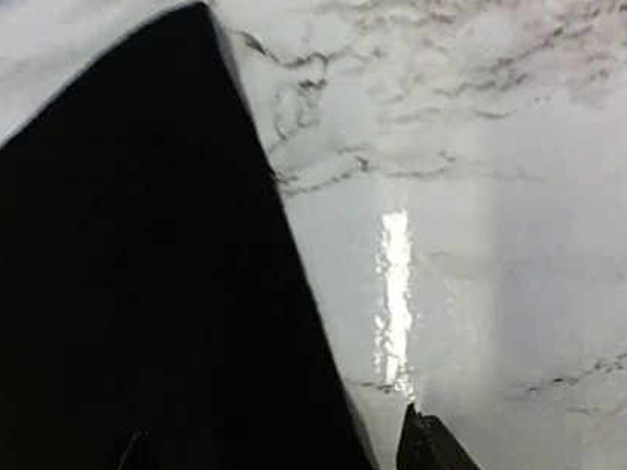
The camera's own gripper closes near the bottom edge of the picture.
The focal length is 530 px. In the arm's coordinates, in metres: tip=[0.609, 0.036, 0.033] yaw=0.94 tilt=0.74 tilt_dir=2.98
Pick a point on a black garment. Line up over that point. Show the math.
Black garment: pixel (106, 290)
Going straight down, the gripper lands at: (299, 433)
Offset right in the picture ≈ -0.055 m
Offset up in the picture ≈ 0.033 m
Picture right, in the arm's axes = (cos(yaw), sin(yaw)) = (cos(0.94), sin(0.94)) = (0.590, 0.808)
Picture up, in the arm's axes = (-sin(yaw), cos(yaw)) = (-0.808, 0.590)
Move = offset right * picture right + offset up * picture up = -0.055 * (0.590, 0.808) + 0.033 * (-0.808, 0.590) = (-0.059, -0.025) m
Goal = tip + move = (0.609, 0.036) + (-0.059, -0.025) = (0.550, 0.011) m
Distance to move = sqrt((-0.059)^2 + (-0.025)^2) = 0.064 m
Lined up before the move (within 0.02 m)? 0.064 >= 0.02, so no
